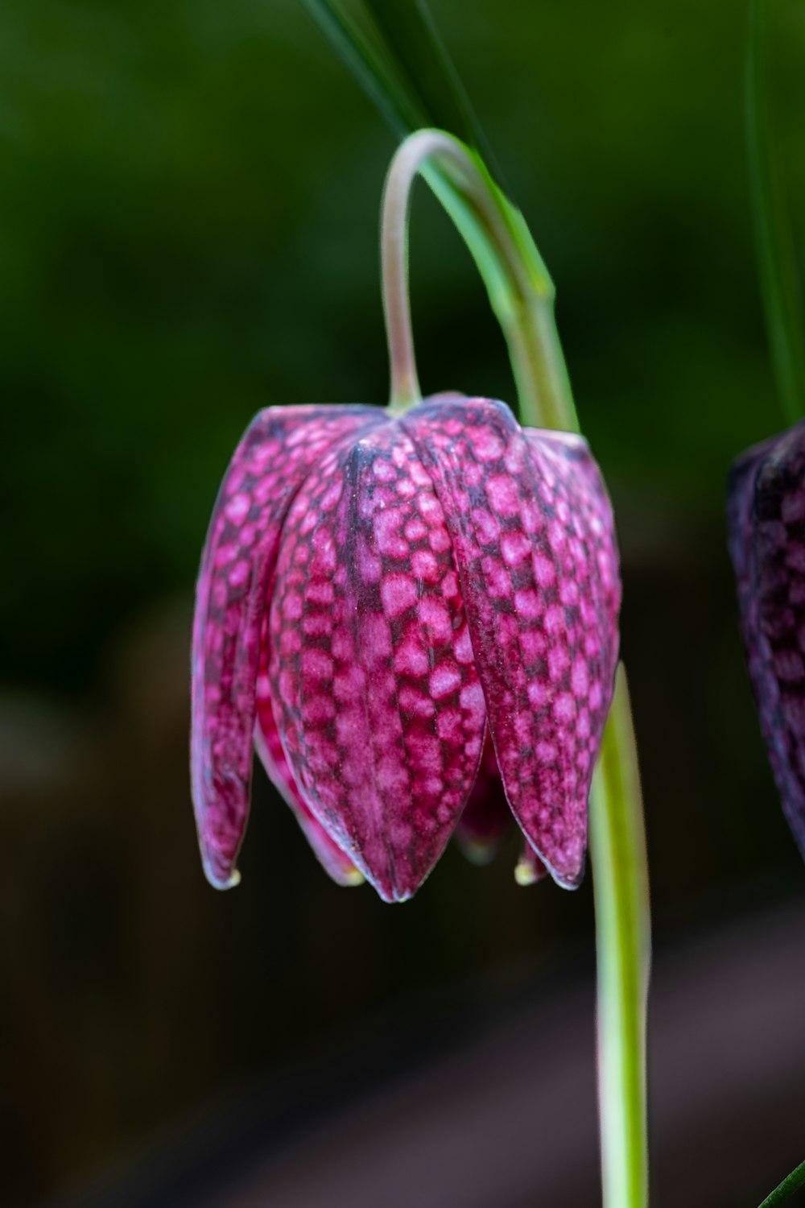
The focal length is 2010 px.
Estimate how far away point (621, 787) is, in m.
0.170
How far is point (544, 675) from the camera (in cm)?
15.3
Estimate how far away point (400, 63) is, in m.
0.170
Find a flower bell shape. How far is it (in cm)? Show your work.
Pixel: (402, 633)
Endpoints: (348, 879), (456, 398)
Size in the image = sqrt((456 - 348)^2 + (879 - 398)^2) = 493 px
True size: about 3.8 cm
Depth = focal length * true size / size in the image = 2010 * 3.8 / 493 = 15.5 cm
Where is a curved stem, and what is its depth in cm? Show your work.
Pixel: (496, 270)
Endpoints: (409, 135), (549, 425)
Size in the image = sqrt((549 - 409)^2 + (425 - 135)^2) = 322 px
True size: about 2.7 cm
Depth = focal length * true size / size in the image = 2010 * 2.7 / 322 = 16.9 cm
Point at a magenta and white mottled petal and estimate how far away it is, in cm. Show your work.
Pixel: (532, 604)
Endpoints: (493, 401), (580, 879)
Size in the image = sqrt((580 - 493)^2 + (879 - 401)^2) = 486 px
True size: about 3.8 cm
Depth = focal length * true size / size in the image = 2010 * 3.8 / 486 = 15.7 cm
